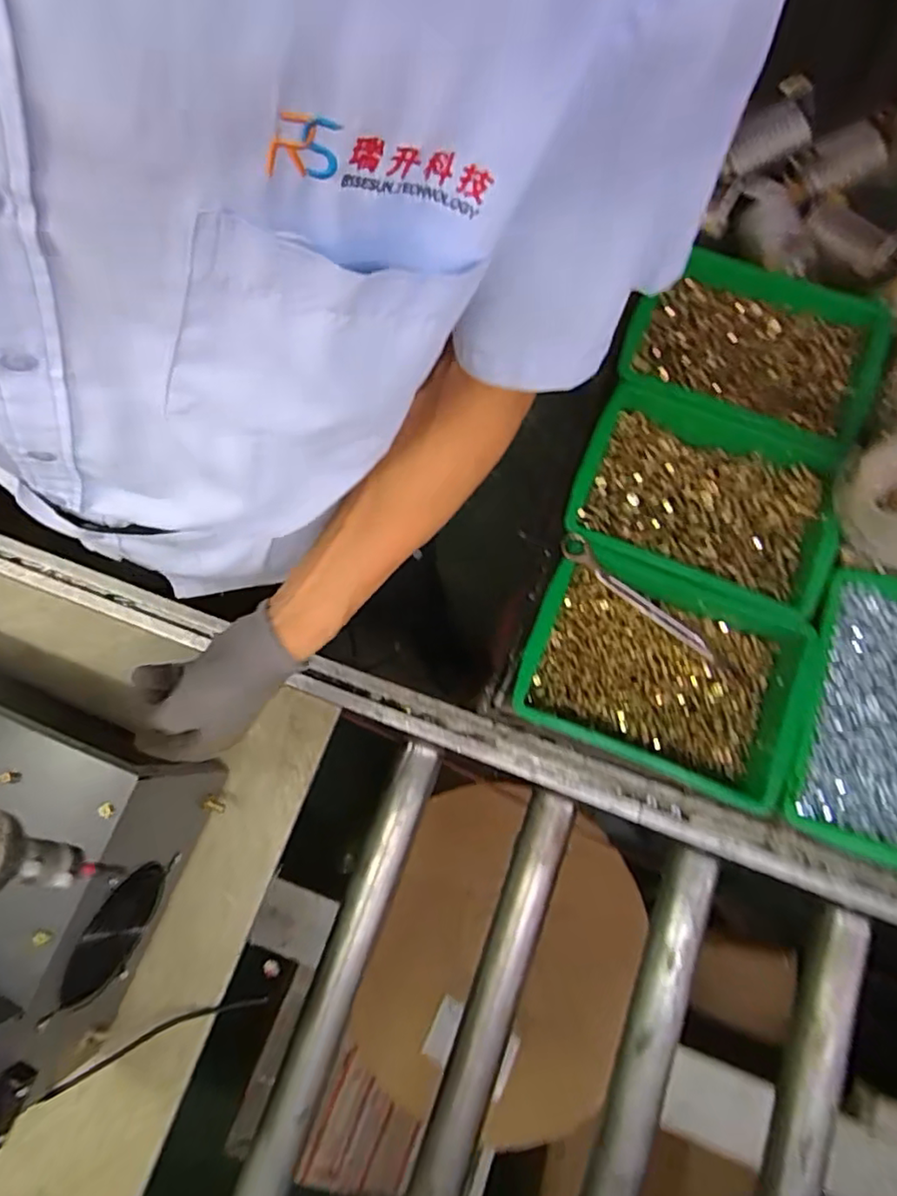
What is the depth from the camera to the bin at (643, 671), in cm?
59.6
